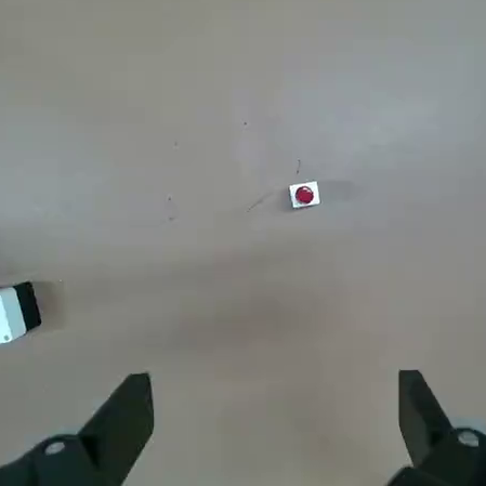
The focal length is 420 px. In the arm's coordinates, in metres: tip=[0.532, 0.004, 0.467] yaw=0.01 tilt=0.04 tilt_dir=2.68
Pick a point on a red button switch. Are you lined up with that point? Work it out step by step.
Red button switch: pixel (302, 194)
Going straight down, the gripper lands at: (309, 234)
Offset right in the image ≈ -0.007 m
Offset up in the image ≈ 0.060 m
Image right, in the arm's axes = (cos(yaw), sin(yaw)) = (cos(0.01), sin(0.01)) = (1.000, 0.010)
Image up, in the arm's axes = (-sin(yaw), cos(yaw)) = (-0.010, 1.000)
Move = offset right * image right + offset up * image up = -0.007 * (1.000, 0.010) + 0.060 * (-0.010, 1.000) = (-0.008, 0.060) m
Goal = tip + move = (0.532, 0.004) + (-0.008, 0.060) = (0.524, 0.064) m
Distance to move = sqrt((-0.008)^2 + 0.060^2) = 0.061 m
Lined up (within 0.02 m)? 0.061 >= 0.02, so no
